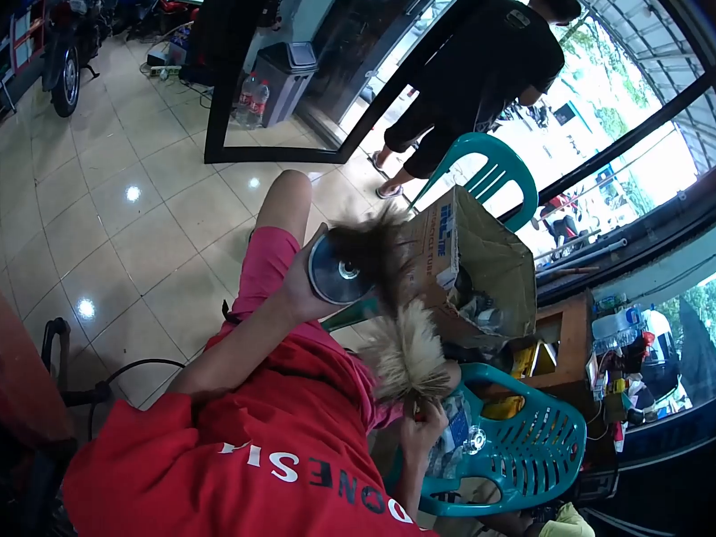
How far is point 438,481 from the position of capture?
2.569ft

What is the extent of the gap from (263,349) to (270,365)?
4.8 cm

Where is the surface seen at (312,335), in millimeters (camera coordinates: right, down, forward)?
(-80, 119, 473)

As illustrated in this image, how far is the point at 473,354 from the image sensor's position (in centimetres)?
136.6

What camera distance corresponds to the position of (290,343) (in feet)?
1.414

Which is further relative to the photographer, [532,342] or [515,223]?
[532,342]

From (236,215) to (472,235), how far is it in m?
0.989

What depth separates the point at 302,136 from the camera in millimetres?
1538

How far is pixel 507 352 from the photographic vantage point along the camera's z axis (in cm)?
142.9

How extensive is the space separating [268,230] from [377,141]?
1687mm

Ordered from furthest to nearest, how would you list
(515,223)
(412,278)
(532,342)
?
1. (532,342)
2. (515,223)
3. (412,278)

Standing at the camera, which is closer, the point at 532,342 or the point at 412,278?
the point at 412,278

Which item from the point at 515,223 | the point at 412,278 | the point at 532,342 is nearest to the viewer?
the point at 412,278

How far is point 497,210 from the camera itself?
3120mm

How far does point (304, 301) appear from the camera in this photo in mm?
374

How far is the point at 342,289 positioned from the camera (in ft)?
1.387

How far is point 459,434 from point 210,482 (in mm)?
978

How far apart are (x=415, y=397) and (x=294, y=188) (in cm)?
52.2

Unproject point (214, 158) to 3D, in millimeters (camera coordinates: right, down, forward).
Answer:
(-689, -524, 1113)

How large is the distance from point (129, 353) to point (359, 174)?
1.581 meters

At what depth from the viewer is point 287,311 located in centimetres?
36.7

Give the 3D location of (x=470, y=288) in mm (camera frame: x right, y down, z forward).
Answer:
(424, 78, 979)
